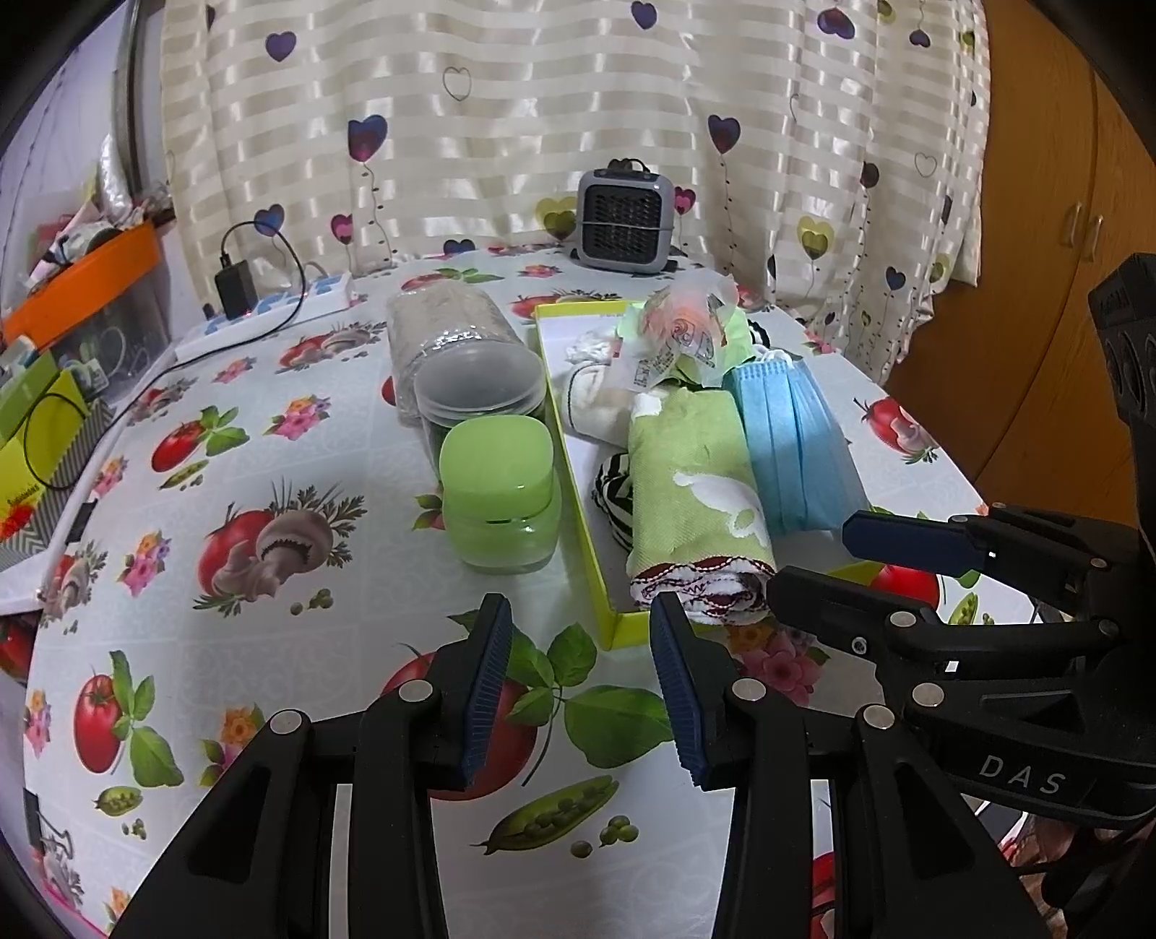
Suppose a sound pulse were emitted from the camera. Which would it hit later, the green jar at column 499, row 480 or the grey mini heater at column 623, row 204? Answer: The grey mini heater.
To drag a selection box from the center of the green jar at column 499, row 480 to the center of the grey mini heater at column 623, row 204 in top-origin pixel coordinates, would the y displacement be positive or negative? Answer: Negative.
